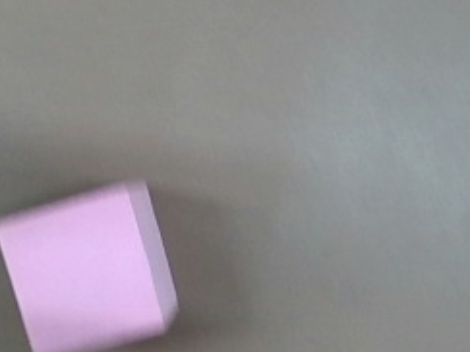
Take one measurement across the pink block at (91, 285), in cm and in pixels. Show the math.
True span: about 6.3 cm
Edges: (69, 200), (108, 346)
Span in pixels = sqrt((108 - 69)^2 + (346 - 200)^2) = 151 px
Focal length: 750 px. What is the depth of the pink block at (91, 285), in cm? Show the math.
Depth = focal length * true span / span in pixels = 750 * 6.3 / 151 = 31.3 cm
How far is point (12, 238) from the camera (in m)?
0.313
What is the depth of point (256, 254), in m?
0.373
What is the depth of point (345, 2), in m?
0.354
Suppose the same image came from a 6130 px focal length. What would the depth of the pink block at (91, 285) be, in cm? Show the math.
Depth = focal length * true span / span in pixels = 6130 * 6.3 / 151 = 255.8 cm
